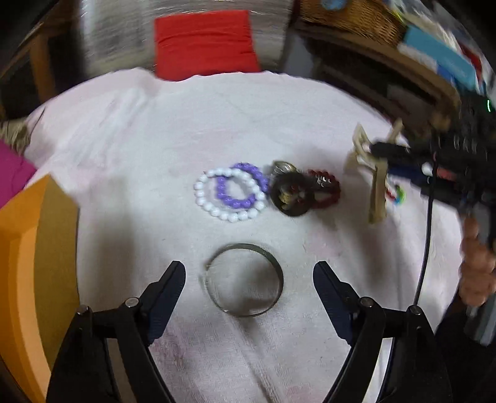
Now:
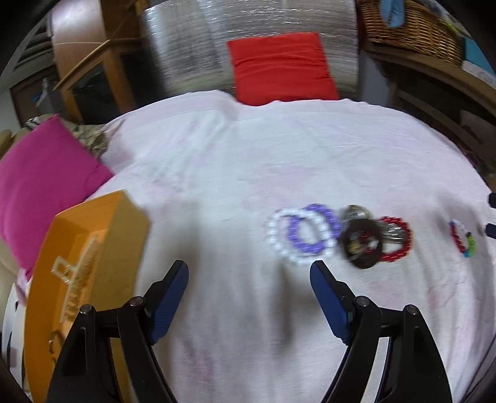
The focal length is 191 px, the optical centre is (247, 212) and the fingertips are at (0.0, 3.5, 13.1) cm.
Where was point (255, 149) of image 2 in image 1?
[177, 120]
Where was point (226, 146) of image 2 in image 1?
[148, 120]
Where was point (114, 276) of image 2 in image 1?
[56, 271]
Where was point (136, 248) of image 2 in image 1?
[71, 237]
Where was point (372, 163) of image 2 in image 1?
[294, 126]
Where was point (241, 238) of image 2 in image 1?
[172, 205]
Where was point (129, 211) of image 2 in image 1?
[58, 195]
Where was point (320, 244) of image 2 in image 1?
[250, 199]
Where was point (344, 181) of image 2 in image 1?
[267, 142]
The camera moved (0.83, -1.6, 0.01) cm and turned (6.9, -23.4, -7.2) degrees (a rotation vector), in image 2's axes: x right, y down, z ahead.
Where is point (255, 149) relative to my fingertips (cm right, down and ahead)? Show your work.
In image 1: (177, 120)
Lens distortion: too large to triangulate
Depth ≈ 30.6 cm
Right of the camera ≈ 1.4 cm
Down from the camera ≈ -10.4 cm
Offset = (right, down, depth) − fingertips = (1.4, -10.4, 30.6) − (0.0, 3.5, 13.1) = (1.4, -13.9, 17.5) cm
Is that point where the fingertips would close? no
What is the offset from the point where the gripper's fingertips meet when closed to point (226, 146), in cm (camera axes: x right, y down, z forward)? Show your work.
In image 1: (148, 120)
Lens distortion: too large to triangulate
Depth ≈ 33.5 cm
Right of the camera ≈ -3.9 cm
Down from the camera ≈ -12.1 cm
Offset = (right, down, depth) − fingertips = (-3.9, -12.1, 33.5) − (0.0, 3.5, 13.1) = (-3.9, -15.6, 20.4) cm
Is that point where the fingertips would close? no
